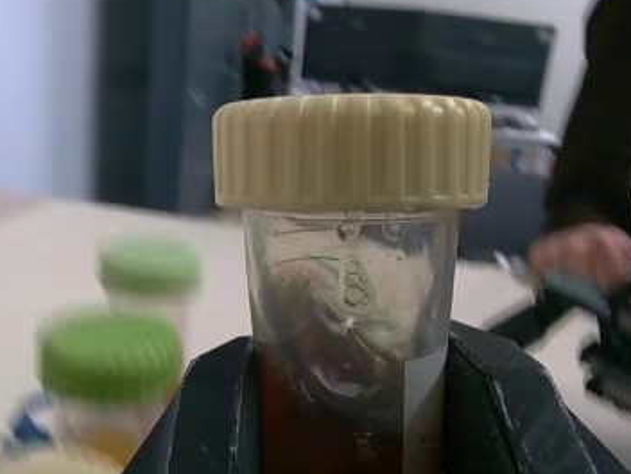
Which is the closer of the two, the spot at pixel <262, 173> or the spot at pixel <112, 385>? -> The spot at pixel <262, 173>
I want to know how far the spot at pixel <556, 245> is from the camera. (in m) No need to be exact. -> Around 0.71 m
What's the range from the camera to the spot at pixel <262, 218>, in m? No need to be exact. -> Around 0.08 m
